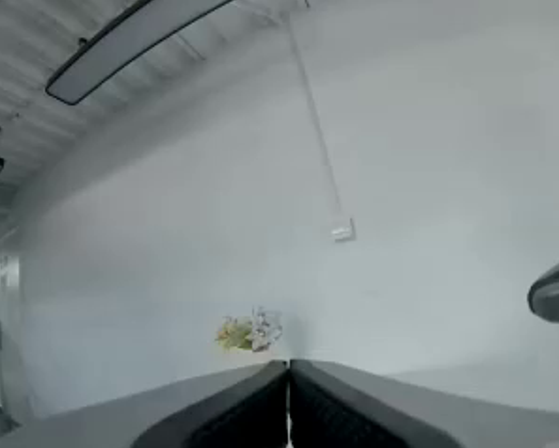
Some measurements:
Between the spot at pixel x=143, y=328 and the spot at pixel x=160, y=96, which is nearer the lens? the spot at pixel x=143, y=328
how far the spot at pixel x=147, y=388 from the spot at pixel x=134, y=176 4.2 ft
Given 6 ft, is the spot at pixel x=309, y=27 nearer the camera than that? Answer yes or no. yes
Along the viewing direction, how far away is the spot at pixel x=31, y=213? 7.5 ft
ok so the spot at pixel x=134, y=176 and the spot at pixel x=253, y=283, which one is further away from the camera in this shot the spot at pixel x=134, y=176
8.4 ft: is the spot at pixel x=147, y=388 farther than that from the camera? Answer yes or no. no
